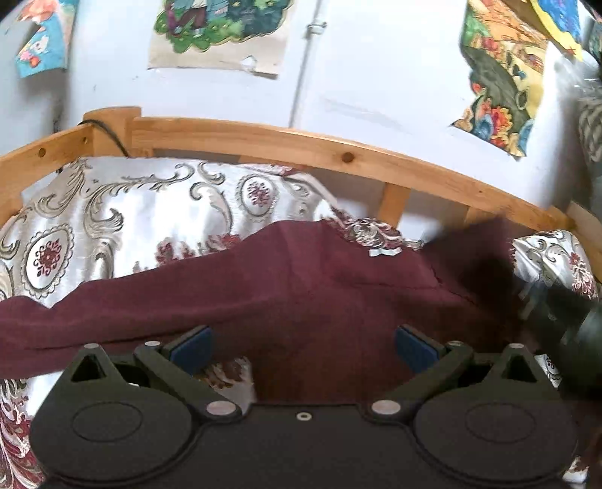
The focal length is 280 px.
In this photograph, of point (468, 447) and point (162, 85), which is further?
point (162, 85)

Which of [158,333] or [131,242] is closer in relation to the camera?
[158,333]

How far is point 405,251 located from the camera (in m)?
0.441

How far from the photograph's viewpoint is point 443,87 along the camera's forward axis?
0.414 meters

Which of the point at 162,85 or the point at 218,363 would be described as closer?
the point at 218,363

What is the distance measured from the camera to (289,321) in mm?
288

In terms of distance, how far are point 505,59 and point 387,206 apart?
0.441 metres

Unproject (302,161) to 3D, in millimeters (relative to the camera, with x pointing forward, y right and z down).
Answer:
(430, -4, -155)

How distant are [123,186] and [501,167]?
27.63 inches

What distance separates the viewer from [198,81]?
1.296 feet

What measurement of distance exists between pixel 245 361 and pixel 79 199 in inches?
9.90

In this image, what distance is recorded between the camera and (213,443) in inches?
1.83

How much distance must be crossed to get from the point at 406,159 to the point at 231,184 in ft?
0.950

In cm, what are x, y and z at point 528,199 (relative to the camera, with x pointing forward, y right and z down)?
(53.7, 57.1, -15.2)

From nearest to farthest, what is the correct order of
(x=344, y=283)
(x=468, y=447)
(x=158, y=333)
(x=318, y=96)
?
(x=468, y=447) < (x=158, y=333) < (x=344, y=283) < (x=318, y=96)

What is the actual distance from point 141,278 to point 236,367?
4.87 inches

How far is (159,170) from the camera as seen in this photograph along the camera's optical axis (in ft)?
0.991

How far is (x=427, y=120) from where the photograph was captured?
1.483ft

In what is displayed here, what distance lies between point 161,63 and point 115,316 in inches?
17.79

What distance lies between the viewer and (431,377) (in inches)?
2.85

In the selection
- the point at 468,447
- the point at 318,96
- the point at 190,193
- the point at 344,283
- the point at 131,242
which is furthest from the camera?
the point at 318,96

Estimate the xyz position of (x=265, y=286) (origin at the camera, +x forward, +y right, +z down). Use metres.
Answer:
(0.293, -0.041, 0.029)

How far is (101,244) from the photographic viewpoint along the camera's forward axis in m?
0.204
